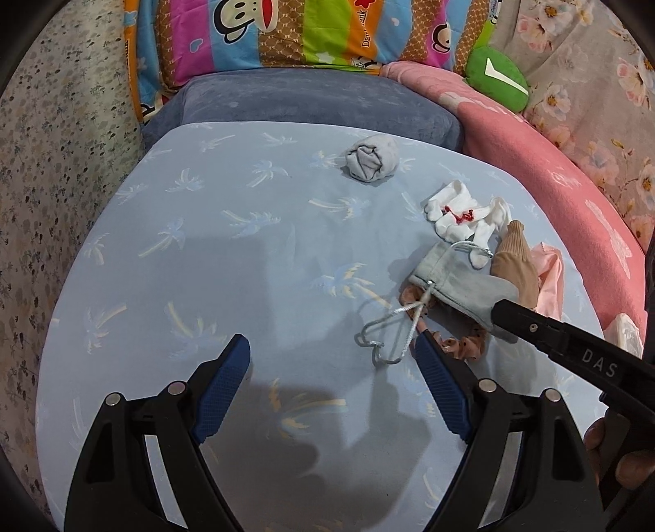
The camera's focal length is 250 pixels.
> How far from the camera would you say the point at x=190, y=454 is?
roughly 1.7 inches
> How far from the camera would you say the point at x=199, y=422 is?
roughly 2.4 inches
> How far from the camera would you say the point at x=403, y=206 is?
roughly 9.7 inches
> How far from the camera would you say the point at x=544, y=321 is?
roughly 4.1 inches
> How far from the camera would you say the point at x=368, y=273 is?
roughly 7.5 inches
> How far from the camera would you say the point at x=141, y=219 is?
roughly 7.5 inches
